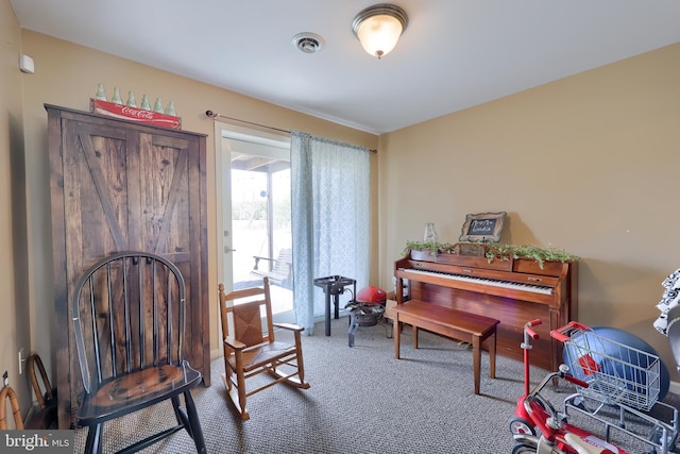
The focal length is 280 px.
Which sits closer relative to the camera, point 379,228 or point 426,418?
point 426,418

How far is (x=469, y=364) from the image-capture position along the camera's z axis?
8.06 ft

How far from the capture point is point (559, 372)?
156cm

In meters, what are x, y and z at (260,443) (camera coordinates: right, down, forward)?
(-0.46, 1.25, 1.60)

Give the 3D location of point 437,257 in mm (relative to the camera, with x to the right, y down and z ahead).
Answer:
(1004, 318, 2869)

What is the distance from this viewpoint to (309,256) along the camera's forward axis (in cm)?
313

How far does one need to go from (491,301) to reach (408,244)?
0.98 metres

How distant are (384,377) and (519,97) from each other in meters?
2.88

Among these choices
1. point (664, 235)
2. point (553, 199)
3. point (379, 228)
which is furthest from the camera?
point (379, 228)

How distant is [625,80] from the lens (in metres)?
2.16

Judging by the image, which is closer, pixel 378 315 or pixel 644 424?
pixel 644 424

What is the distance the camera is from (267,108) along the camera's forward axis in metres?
2.90

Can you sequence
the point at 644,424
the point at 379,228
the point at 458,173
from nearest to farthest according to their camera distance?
the point at 644,424 < the point at 458,173 < the point at 379,228

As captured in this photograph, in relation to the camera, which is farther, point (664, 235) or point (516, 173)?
point (516, 173)

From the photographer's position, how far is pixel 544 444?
131cm

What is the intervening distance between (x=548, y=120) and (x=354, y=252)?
244cm

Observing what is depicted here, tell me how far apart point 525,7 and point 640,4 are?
653 millimetres

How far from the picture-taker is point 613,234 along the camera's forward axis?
2.22 metres

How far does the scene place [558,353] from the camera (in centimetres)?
229

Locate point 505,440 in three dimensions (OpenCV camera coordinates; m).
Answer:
(0.95, 1.23, 1.60)

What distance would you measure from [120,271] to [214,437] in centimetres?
116

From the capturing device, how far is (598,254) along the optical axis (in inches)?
90.6

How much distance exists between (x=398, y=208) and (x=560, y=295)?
6.69 feet
